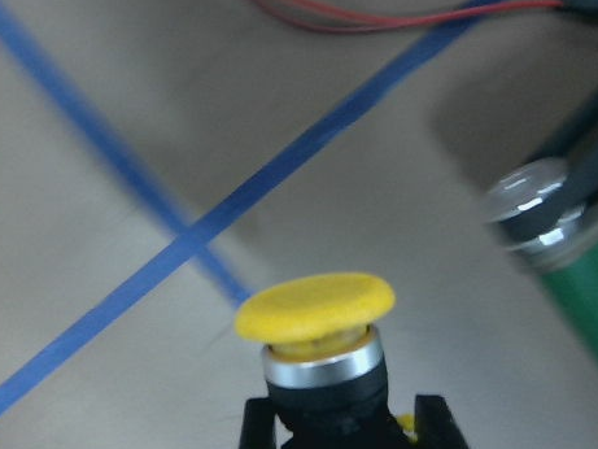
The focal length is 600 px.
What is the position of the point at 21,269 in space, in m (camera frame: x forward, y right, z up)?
(0.266, -0.123, -0.020)

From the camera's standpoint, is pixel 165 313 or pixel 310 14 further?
pixel 165 313

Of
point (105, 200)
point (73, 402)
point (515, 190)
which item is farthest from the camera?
point (73, 402)

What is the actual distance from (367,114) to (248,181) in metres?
0.06

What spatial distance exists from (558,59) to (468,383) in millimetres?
158

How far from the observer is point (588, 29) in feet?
0.86

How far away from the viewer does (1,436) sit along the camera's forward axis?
28.7cm

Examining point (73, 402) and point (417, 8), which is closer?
point (417, 8)

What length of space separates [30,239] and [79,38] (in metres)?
0.09

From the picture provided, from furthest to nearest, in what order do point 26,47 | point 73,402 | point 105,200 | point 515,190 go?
point 73,402, point 105,200, point 26,47, point 515,190

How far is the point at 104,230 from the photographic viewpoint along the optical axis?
0.27 metres

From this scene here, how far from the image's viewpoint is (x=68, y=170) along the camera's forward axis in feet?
0.84

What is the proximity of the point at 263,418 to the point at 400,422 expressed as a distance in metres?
0.04

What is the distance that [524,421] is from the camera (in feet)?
1.02

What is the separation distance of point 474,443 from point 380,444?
197mm

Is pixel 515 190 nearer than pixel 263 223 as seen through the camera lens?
Yes

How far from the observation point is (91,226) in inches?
10.43

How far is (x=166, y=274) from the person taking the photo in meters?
0.28

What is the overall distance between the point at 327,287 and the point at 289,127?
0.410 feet

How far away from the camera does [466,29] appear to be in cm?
25.8

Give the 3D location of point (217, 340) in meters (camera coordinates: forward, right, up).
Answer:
(0.287, -0.039, -0.055)

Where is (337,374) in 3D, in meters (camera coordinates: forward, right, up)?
(0.134, 0.009, -0.033)

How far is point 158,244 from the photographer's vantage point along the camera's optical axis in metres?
0.27
